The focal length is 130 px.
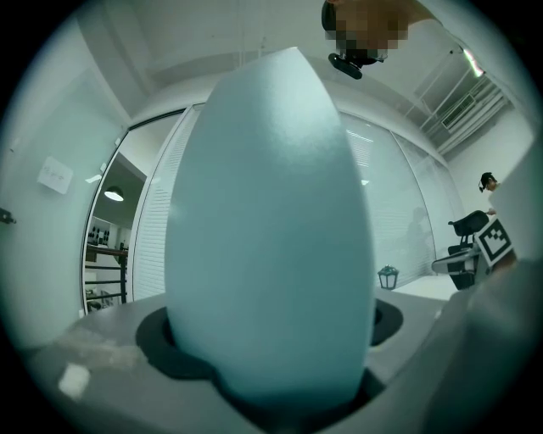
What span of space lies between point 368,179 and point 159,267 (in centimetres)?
134.6

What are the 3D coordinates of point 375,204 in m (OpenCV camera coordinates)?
(0.644, -0.092, 0.682)

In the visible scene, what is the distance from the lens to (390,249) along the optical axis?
60.5cm

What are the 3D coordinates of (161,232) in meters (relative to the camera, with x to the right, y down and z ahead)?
(-0.584, 0.070, 0.545)

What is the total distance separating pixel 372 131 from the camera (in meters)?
0.940

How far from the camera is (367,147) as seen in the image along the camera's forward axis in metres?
0.843

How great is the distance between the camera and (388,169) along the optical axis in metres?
0.798

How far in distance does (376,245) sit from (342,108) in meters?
1.371

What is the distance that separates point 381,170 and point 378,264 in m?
0.700

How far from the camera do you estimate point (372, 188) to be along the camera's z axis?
2.356ft

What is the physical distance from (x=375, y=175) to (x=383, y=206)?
249 mm

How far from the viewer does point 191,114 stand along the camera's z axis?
0.859m

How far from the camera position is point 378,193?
0.710 metres

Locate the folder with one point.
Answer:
(272, 221)

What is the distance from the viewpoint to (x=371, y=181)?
2.407ft
